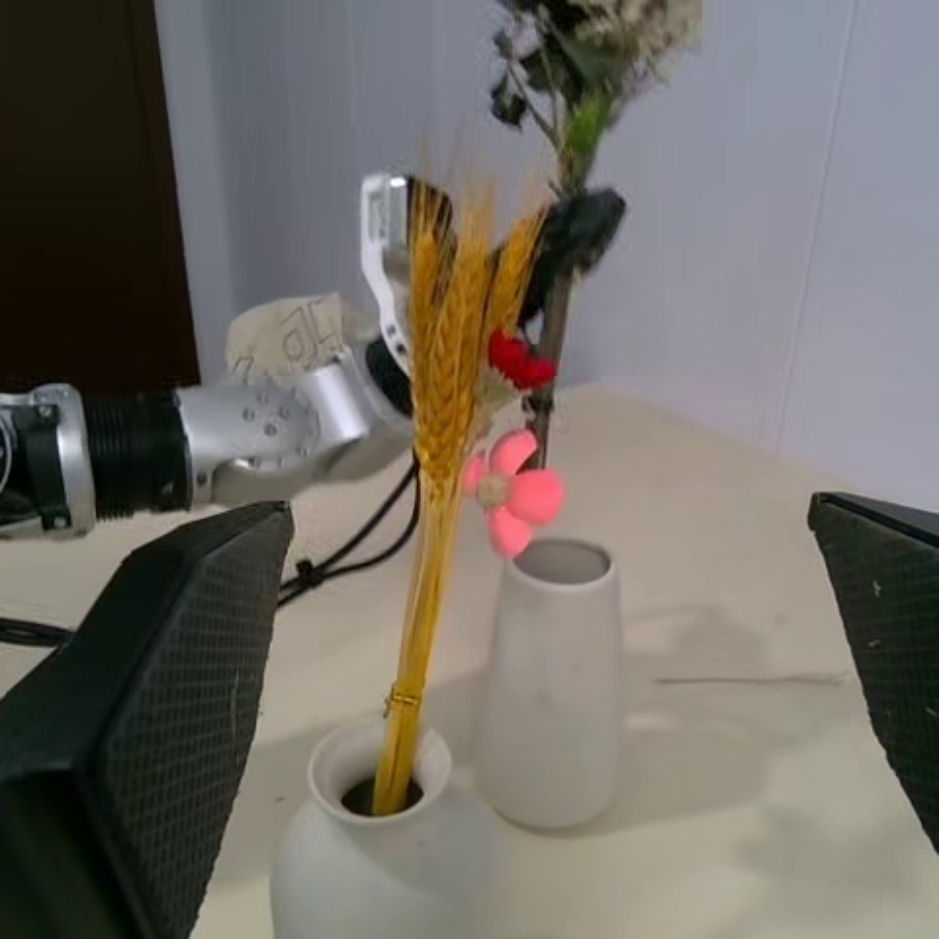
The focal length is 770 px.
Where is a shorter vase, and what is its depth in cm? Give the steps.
Position in the image: (409, 875)
Edges: (286, 829), (491, 829)
Size in the image = 491 − 286 = 205 px
Real size ≈ 6.7 cm
Distance = focal length × real size / size in the image = 770 × 6.7 / 205 = 25.2 cm
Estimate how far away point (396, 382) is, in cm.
35.0
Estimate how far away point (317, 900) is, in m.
0.231
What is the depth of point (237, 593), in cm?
8.2
